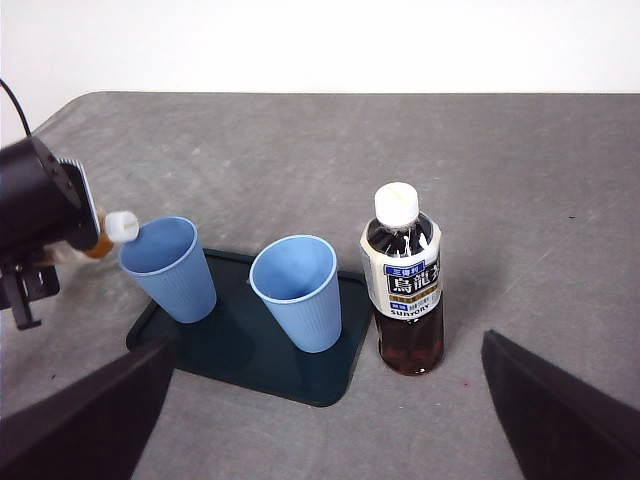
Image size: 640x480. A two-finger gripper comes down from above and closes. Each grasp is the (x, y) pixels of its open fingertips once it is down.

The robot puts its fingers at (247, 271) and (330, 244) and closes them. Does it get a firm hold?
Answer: No

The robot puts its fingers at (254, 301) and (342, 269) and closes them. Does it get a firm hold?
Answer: Yes

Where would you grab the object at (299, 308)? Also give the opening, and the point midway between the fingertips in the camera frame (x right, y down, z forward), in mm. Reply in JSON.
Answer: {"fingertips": [[254, 299], [342, 267]], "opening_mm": 90, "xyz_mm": [-28, 44, 437]}

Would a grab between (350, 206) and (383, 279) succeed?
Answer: No

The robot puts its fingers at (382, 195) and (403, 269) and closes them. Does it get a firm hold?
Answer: Yes

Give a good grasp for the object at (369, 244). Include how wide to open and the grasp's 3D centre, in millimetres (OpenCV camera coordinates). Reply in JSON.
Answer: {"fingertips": [[346, 242], [456, 226]], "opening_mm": 81, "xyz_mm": [54, -3, 331]}

